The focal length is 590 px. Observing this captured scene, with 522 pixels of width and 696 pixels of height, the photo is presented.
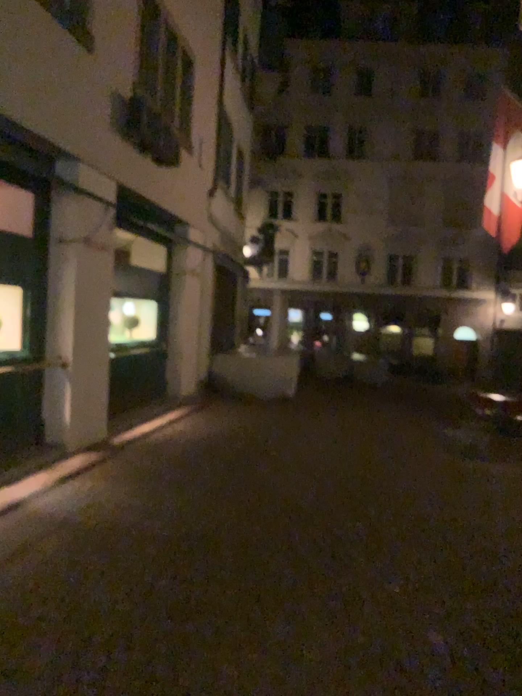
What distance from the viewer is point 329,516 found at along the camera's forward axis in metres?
4.86

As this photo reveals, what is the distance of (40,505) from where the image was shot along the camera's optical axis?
459cm

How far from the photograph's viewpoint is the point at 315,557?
405cm

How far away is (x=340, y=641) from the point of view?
119 inches

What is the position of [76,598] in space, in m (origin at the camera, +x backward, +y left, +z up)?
(-3.26, 1.02, -1.43)

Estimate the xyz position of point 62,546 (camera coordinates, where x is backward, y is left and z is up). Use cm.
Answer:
(-391, 131, -137)

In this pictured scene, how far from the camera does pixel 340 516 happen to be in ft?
16.0

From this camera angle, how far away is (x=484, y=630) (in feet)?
10.7

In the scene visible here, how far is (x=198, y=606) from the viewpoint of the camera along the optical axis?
3.27m

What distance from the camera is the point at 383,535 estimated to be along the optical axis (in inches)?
179

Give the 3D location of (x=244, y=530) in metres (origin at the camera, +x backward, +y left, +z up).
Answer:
(-4.47, 0.12, -1.44)

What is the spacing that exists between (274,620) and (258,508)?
179 cm

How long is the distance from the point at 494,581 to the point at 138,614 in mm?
2358

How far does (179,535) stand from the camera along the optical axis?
4277mm
